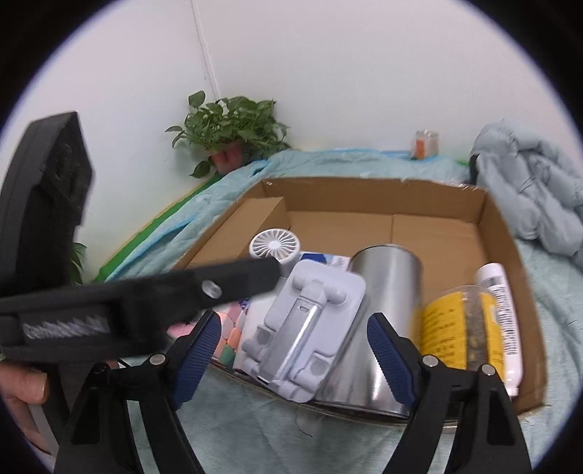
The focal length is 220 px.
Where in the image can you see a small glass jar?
(424,144)

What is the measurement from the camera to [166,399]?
1.99 inches

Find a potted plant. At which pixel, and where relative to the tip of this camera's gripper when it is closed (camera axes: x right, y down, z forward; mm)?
(233,127), offset (-206, -460, 555)

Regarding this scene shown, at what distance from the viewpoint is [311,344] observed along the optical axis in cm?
14.4

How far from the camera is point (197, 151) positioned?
82.5 centimetres

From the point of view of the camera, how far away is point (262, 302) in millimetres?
192

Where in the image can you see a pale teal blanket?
[254, 430]

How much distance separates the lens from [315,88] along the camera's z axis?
65.7 centimetres

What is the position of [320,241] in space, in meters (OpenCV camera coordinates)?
(0.047, -0.012, 0.365)

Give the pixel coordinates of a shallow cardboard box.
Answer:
(506,233)

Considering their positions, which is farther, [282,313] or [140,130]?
[140,130]

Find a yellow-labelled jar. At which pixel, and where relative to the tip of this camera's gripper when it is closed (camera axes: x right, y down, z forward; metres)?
(455,328), offset (0.121, 0.023, -0.002)

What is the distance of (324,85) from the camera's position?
63.9 cm

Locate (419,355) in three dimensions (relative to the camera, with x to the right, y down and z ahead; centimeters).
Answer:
(5.1, 4.2, 7.1)

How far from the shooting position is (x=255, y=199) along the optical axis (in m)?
0.398

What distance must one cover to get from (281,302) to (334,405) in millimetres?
86

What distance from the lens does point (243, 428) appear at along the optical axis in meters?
0.173

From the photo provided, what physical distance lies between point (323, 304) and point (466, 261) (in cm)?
24.9

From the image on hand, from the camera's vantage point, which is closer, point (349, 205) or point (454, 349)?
point (454, 349)

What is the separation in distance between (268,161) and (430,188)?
517 mm

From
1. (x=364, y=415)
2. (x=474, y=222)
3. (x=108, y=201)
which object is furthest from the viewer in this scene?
(x=108, y=201)

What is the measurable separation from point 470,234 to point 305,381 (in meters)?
0.341

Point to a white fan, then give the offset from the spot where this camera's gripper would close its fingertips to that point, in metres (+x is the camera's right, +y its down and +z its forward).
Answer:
(275, 248), offset (-0.018, -0.037, 0.099)
